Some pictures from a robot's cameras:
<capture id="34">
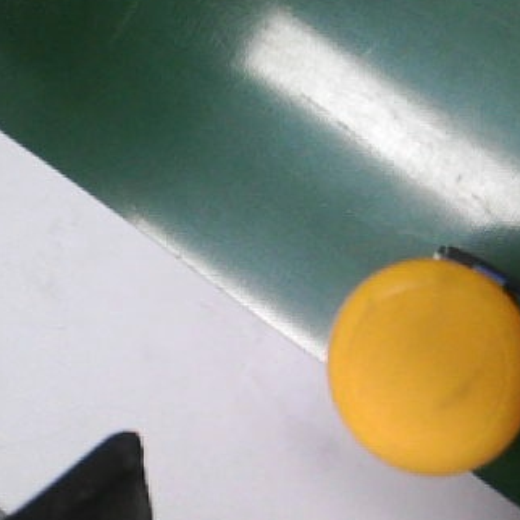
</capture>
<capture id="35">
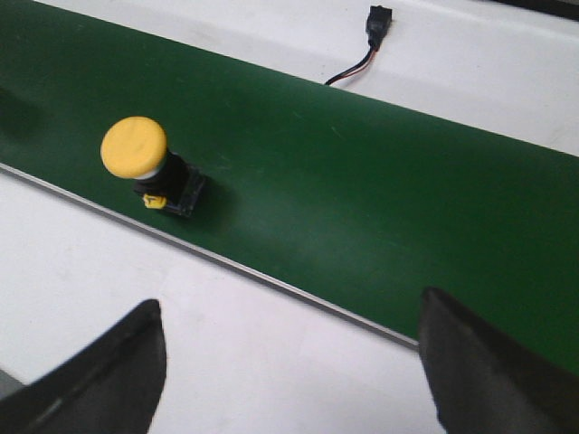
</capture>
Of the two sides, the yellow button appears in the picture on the left.
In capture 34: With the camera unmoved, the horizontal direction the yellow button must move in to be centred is left.
